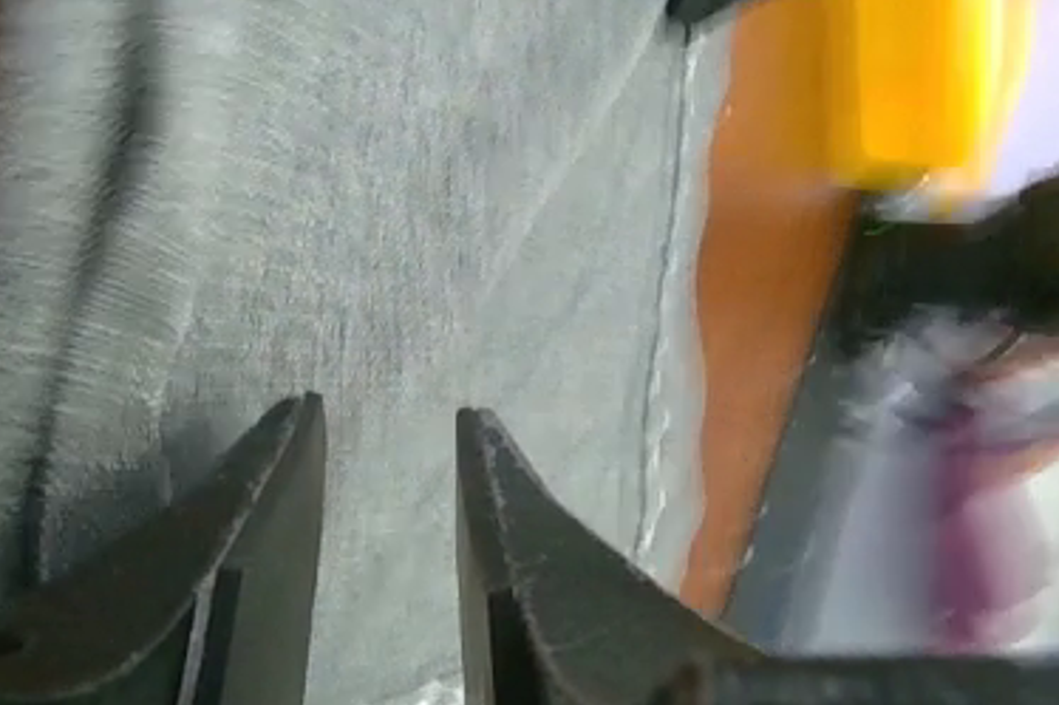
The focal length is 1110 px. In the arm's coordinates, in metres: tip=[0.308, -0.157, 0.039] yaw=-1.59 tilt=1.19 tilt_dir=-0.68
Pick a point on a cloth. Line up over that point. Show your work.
Cloth: at (346, 114)
Going straight down, the gripper lands at: (217, 405)
Offset right in the image ≈ 0.026 m
Offset up in the image ≈ 0.046 m
Image right, in the arm's axes = (cos(yaw), sin(yaw)) = (cos(-1.59), sin(-1.59)) = (-0.019, -1.000)
Image up, in the arm's axes = (-sin(yaw), cos(yaw)) = (1.000, -0.019)
Move = offset right × image right + offset up × image up = 0.026 × (-0.019, -1.000) + 0.046 × (1.000, -0.019) = (0.046, -0.027) m
Target = tip + move = (0.308, -0.157) + (0.046, -0.027) = (0.354, -0.184) m
Distance to move = √(0.046² + (-0.027)²) = 0.053 m
Lined up before moving (within 0.02 m)? 0.053 ≥ 0.02, so no
